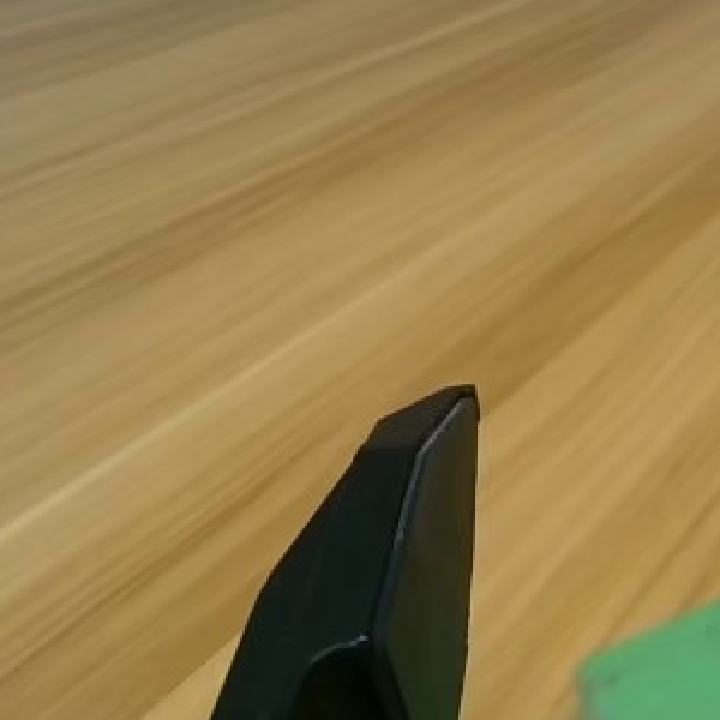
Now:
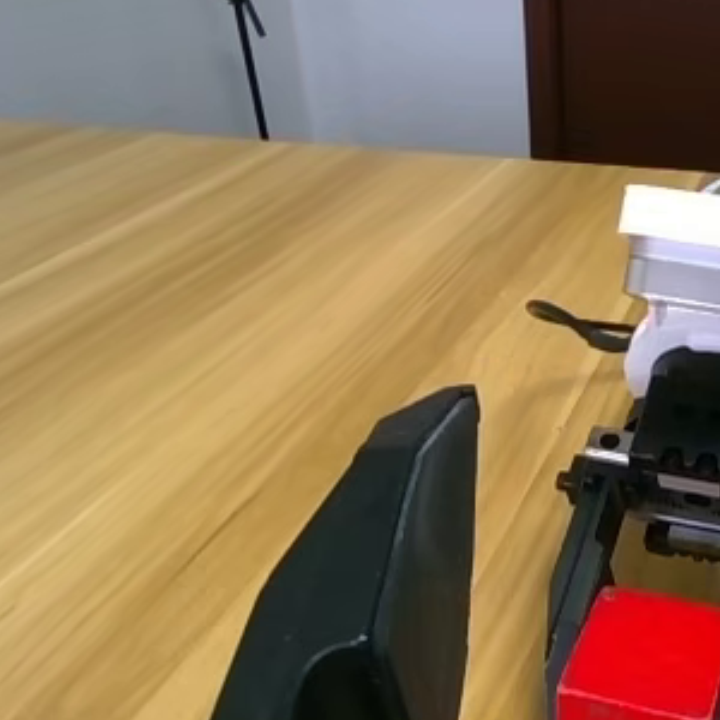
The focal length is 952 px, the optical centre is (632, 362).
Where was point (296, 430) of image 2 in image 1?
[666, 179]
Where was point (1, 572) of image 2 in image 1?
[426, 249]
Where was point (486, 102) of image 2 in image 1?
out of view
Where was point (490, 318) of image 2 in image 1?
out of view
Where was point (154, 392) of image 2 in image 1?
[537, 136]
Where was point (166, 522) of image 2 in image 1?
[558, 232]
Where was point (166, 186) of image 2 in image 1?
out of view
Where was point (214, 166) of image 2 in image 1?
out of view
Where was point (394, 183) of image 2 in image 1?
out of view
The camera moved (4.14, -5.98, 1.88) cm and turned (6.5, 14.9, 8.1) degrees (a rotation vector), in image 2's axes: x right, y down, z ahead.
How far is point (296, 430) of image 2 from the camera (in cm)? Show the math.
Match in image 1: (666, 179)
Lens distortion: small
Without the rotation = (666, 179) rotated by (-6.5, -14.9, -8.1) degrees = (398, 301)
Disparity in y = 301 - 430 = -129 px
Pixels from centre = 301 - 362 = -61 px
Depth = (focal length * move down - pixels from centre * move ahead) / disparity = (952 * (-5.98) - (-61) * 1.88) / (-129) = (-5692.96 - (-114.68)) / (-129) = -5578.28 / (-129) = 43.2 cm
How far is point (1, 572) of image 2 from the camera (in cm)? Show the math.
Match in image 1: (426, 249)
Lens distortion: too large to triangulate
Estimated depth ≈ 33.3 cm
